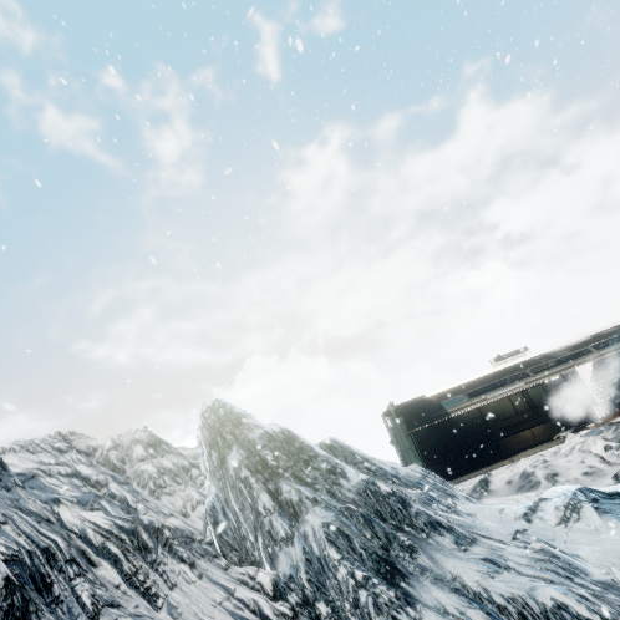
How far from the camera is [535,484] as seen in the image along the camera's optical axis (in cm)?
1268

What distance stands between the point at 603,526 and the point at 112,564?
672 cm

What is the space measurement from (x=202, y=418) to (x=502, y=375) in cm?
1916

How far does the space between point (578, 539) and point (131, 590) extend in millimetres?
6098

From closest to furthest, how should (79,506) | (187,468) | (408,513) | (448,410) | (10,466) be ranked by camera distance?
(79,506), (408,513), (10,466), (187,468), (448,410)

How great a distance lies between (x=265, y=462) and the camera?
23.4 feet

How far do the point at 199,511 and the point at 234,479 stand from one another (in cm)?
176

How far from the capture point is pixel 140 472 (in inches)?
344

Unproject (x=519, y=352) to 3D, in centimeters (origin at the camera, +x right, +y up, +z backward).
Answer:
(1389, -304, -2618)

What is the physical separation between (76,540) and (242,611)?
6.83ft

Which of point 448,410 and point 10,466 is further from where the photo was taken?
point 448,410

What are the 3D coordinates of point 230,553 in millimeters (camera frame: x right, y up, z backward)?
(-1336, -4165, -6529)

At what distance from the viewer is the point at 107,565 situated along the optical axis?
419 cm

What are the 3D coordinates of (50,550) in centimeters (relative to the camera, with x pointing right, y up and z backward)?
(-247, -232, -369)

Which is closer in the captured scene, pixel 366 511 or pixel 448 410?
pixel 366 511

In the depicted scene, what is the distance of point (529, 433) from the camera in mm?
18907

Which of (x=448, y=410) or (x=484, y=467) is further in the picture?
(x=448, y=410)

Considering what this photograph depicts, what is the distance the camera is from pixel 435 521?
5481mm

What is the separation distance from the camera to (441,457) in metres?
18.9

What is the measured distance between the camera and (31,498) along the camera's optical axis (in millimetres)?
4892

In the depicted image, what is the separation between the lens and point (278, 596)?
513 centimetres

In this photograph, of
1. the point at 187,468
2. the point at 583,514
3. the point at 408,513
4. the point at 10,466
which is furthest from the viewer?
the point at 187,468

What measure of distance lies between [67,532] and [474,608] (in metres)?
4.72
